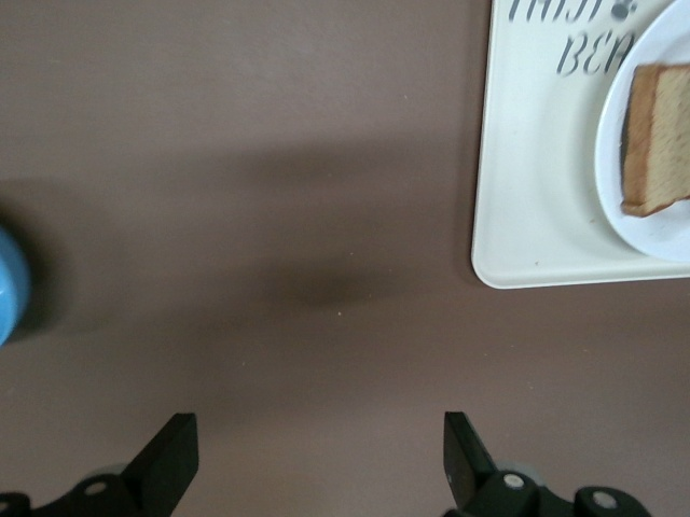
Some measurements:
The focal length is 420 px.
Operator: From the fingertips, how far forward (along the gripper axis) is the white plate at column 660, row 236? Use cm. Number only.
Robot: 21.5
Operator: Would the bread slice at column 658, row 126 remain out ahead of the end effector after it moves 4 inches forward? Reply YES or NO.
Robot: YES.
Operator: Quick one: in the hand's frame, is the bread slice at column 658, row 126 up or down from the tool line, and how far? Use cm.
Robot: up 15.3
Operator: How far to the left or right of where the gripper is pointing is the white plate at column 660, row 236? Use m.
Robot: right 0.290
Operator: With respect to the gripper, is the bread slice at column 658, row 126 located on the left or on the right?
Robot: right
